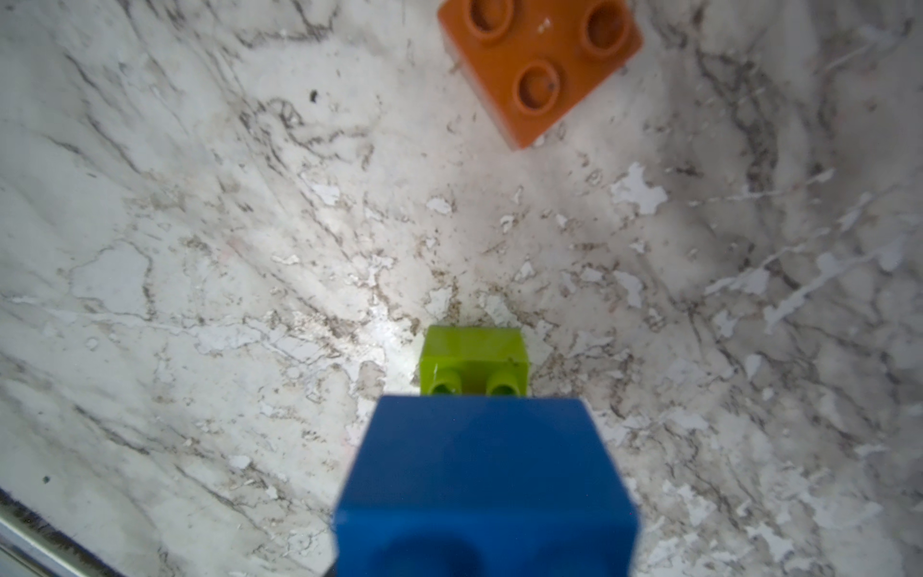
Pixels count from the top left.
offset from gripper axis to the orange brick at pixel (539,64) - right 1.4 centimetres, up 9.6 centimetres
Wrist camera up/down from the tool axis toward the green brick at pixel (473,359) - up
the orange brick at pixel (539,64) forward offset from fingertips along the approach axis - 1.4 centimetres
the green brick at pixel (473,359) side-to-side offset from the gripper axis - right 0.2 centimetres
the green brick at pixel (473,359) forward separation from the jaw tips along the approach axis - 1.2 centimetres
